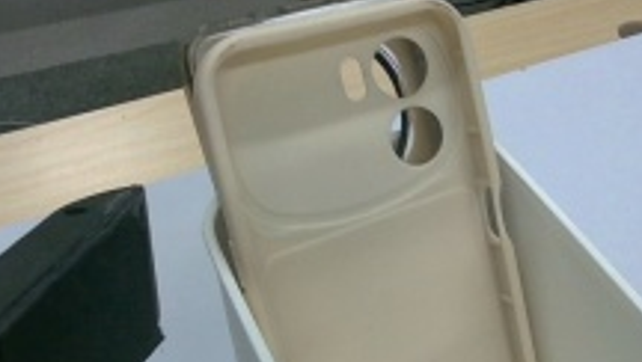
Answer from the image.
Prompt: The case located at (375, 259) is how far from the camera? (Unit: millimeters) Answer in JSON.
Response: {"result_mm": 190}

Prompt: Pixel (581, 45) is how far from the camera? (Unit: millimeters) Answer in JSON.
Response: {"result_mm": 472}

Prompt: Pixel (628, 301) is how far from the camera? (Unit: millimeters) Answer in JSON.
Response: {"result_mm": 162}

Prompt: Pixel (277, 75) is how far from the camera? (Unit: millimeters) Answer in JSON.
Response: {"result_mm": 177}

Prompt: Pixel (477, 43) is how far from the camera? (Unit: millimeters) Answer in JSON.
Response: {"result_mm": 471}

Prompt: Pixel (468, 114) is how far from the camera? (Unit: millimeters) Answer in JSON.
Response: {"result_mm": 194}

